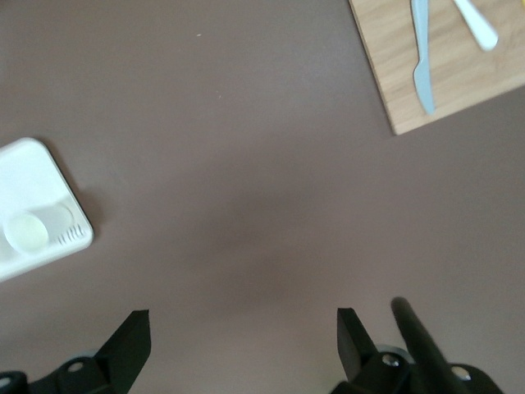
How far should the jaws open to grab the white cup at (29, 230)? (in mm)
A gripper closing on the white cup at (29, 230) needs an opening of about 70 mm.
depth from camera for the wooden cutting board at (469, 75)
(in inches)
The camera sees the wooden cutting board at (469, 75) at a depth of 18.7 in.
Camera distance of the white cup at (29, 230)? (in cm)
The white cup at (29, 230) is at a depth of 53.2 cm.
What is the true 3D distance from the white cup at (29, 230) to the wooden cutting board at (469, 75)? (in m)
In the real scene, the white cup at (29, 230) and the wooden cutting board at (469, 75) are separated by 0.749 m, point to point.
